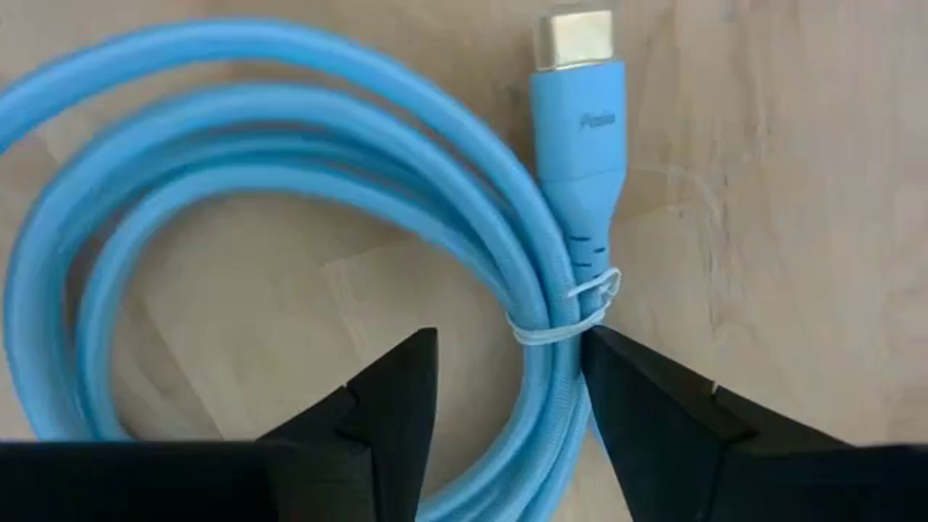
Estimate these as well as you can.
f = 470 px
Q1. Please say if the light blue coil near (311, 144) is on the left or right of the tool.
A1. Left

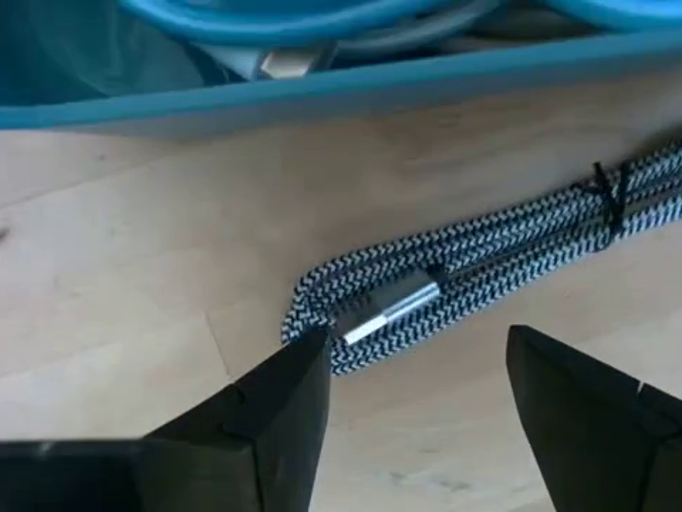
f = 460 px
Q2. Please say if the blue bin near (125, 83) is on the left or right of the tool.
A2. Left

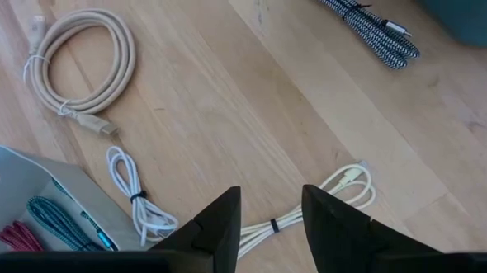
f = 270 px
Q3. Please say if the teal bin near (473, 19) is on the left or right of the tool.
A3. Right

